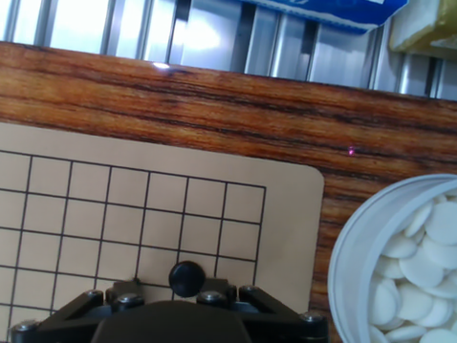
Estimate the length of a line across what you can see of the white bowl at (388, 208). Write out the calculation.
True size ≈ 9.8 cm
Edge pixels: (333, 318), (432, 175)
Apparent size = √((432 − 333)² + (318 − 175)²) = 174 px
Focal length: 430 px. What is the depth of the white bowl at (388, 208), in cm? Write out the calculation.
Depth = focal length × true size / apparent size = 430 × 9.8 / 174 = 24.2 cm
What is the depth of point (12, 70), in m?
0.257
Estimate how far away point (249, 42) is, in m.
0.263
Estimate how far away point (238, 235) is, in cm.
25.9
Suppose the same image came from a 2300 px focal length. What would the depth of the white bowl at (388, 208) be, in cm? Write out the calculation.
Depth = focal length × true size / apparent size = 2300 × 9.8 / 174 = 129.5 cm
